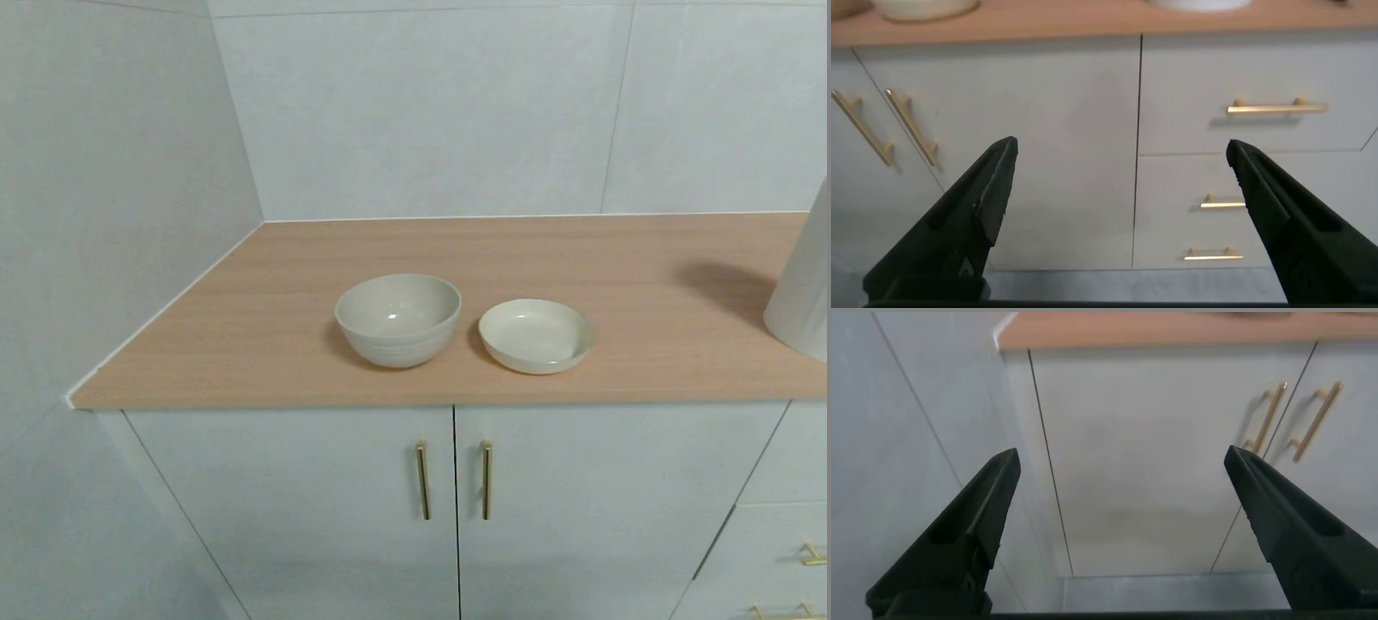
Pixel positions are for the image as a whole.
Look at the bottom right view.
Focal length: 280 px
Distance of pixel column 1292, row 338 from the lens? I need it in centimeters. Close to 31.2 cm.
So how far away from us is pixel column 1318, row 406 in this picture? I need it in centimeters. The depth is 38.3 cm.
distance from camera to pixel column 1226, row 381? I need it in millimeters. Roughly 358 mm from the viewpoint.
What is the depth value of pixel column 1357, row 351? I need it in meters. Around 0.333 m.
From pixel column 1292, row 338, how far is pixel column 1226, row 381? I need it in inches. I get 3.2 in.
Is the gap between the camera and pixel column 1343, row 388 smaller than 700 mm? Yes
